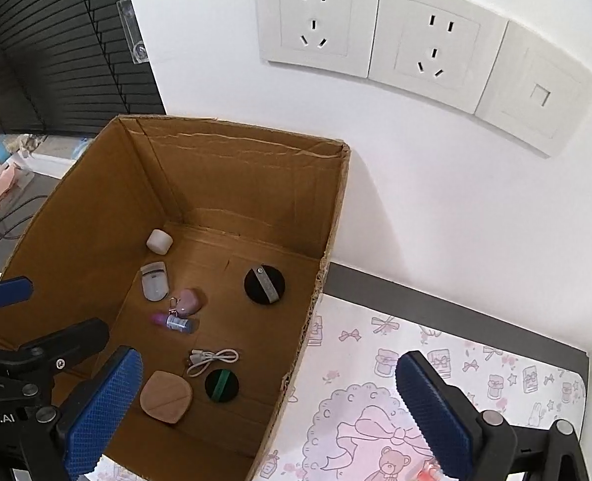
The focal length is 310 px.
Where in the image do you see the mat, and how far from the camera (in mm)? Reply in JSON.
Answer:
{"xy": [366, 347], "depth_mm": 383}

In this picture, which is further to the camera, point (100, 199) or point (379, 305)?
point (379, 305)

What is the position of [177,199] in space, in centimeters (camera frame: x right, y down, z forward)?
(-17.4, -6.3, 42.5)

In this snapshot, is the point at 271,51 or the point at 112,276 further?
the point at 112,276

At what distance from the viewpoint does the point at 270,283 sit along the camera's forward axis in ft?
1.297

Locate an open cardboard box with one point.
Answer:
[326,228]

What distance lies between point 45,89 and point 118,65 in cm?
22.9

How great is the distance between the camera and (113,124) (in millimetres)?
295

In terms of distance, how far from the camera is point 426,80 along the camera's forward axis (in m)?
0.184

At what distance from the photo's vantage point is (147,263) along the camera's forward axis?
425 millimetres

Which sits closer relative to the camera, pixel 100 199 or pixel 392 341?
pixel 100 199

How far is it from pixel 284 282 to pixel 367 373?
165 millimetres

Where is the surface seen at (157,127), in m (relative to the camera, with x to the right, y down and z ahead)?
(-0.156, -0.133, 0.309)

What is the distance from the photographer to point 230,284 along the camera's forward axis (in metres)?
0.410

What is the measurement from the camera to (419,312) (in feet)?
1.343

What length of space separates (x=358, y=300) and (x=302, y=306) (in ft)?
0.275

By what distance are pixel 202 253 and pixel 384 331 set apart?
284mm

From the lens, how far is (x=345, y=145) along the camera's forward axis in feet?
0.852

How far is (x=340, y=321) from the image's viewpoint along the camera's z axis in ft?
1.316
